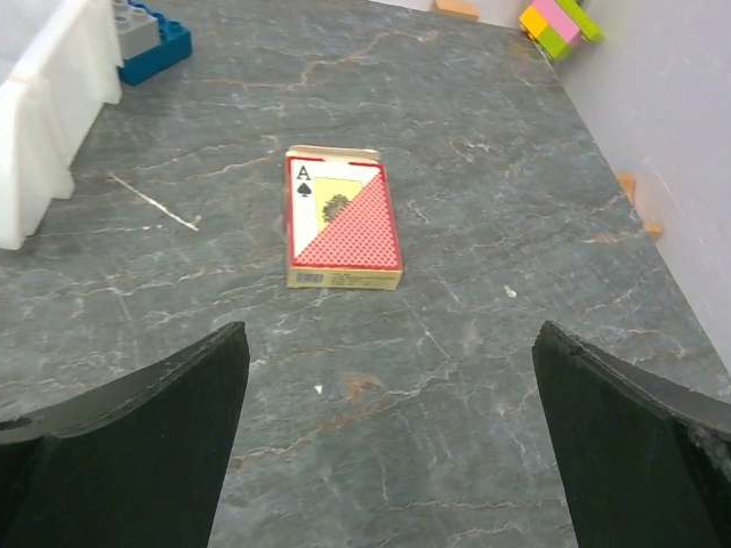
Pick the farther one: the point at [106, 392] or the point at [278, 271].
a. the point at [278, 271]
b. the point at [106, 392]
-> a
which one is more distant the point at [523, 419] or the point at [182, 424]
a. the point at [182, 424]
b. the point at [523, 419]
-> b
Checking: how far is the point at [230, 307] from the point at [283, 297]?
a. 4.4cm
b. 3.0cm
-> b
